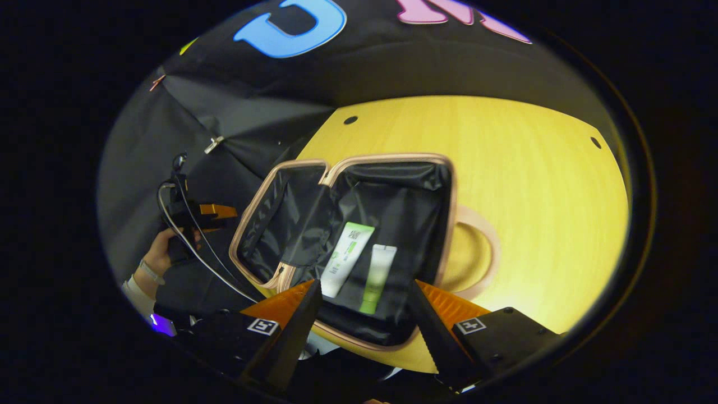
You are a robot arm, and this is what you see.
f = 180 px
Estimate depth: the point at (x=406, y=249). About 0.254 meters
How far is the point at (x=482, y=150) from where the picture was taken? About 0.292 meters
What is the Euclidean distance between the point at (x=488, y=248) and the point at (x=482, y=150)? About 0.230 meters
What's the depth to the point at (x=463, y=189)? About 0.278 meters
Measured from the camera, is the point at (x=352, y=308) farther than the point at (x=275, y=82)? Yes or no? No
Tell me if the point at (x=289, y=255) is farther away than the point at (x=488, y=248). Yes or no? Yes
What is the distance between the point at (x=289, y=255) and the point at (x=275, y=82), measured point to point? About 0.650 meters
distance from the point at (x=463, y=189) to the point at (x=406, y=249)? About 0.158 meters
